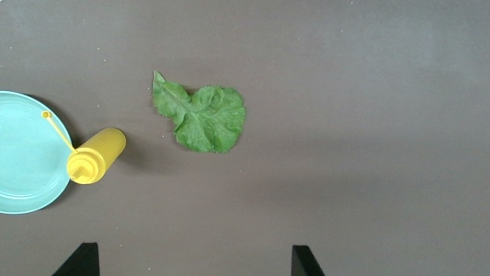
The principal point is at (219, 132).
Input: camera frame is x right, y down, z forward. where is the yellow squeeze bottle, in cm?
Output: (-15.0, 2.7, 40.6)
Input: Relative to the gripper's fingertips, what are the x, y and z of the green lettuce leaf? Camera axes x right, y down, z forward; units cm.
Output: (-2.0, -8.4, 37.5)
